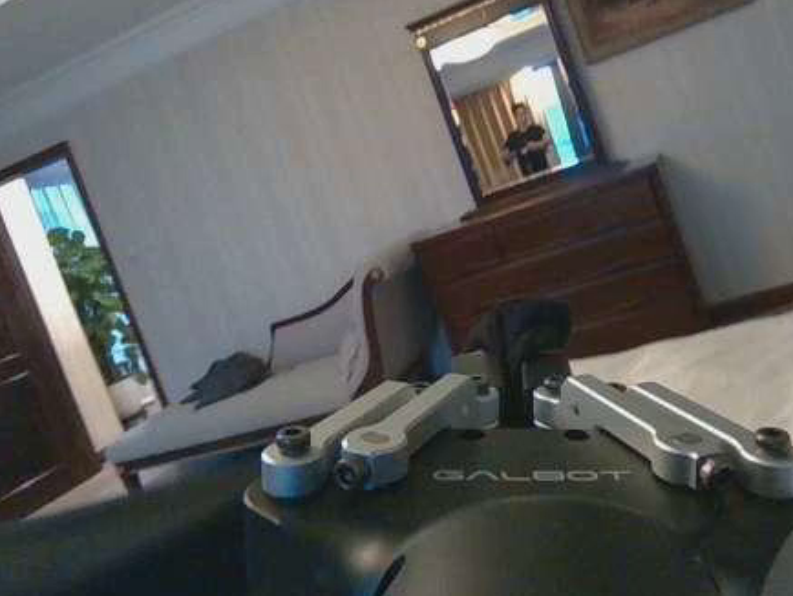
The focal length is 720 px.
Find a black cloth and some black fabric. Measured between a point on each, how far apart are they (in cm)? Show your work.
Black cloth: pixel (530, 159), depth ≈ 356.5 cm
Black fabric: pixel (238, 372), depth ≈ 391.1 cm
Difference across the image ≈ 194.2 cm
Depth difference = 391.1 - 356.5 = 34.6 cm
Distance = √(difference across the image² + depth difference²) = √(194.2² + 34.6²) = 197.3 cm
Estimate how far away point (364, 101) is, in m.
3.79
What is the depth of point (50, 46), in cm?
389.0
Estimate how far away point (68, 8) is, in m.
3.50
